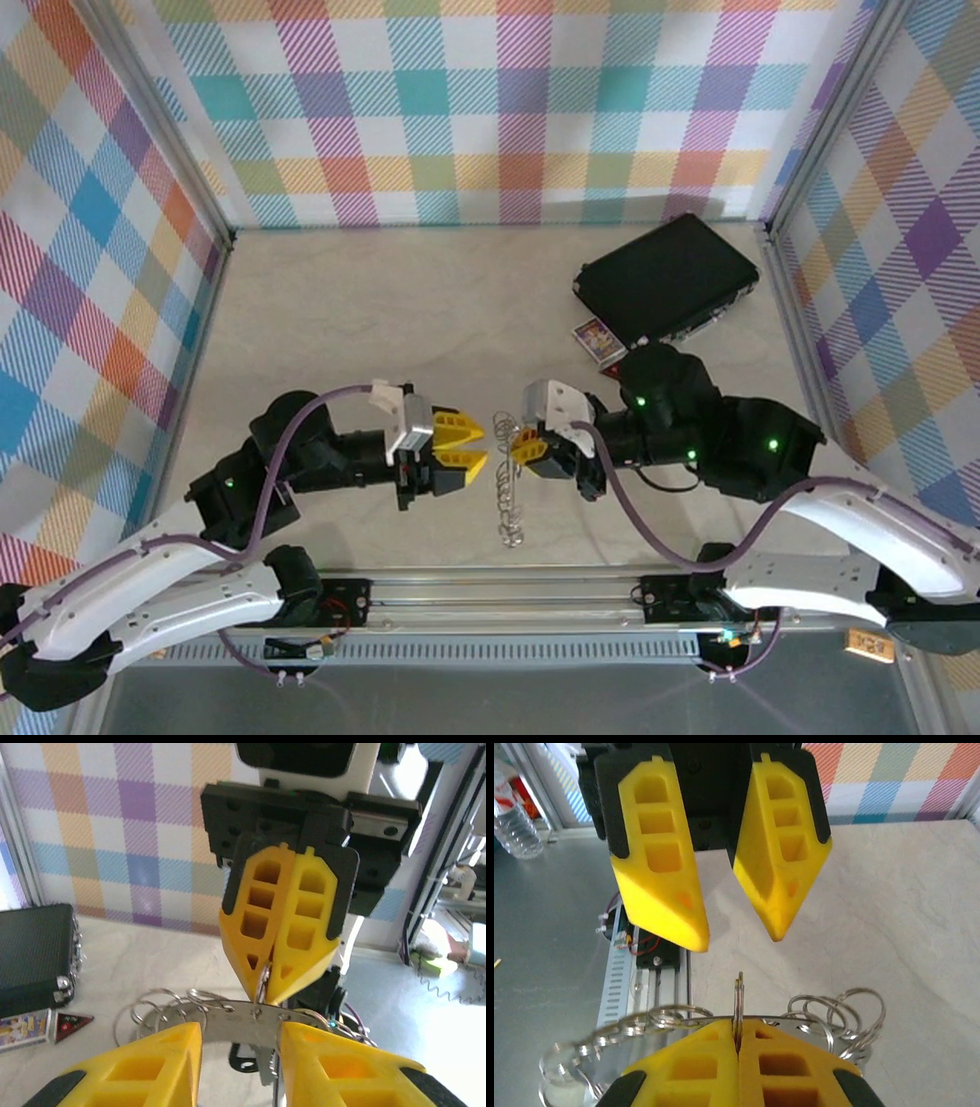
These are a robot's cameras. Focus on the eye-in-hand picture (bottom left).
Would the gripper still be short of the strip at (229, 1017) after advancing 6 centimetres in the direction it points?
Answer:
Nope
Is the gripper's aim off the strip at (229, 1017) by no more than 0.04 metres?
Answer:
Yep
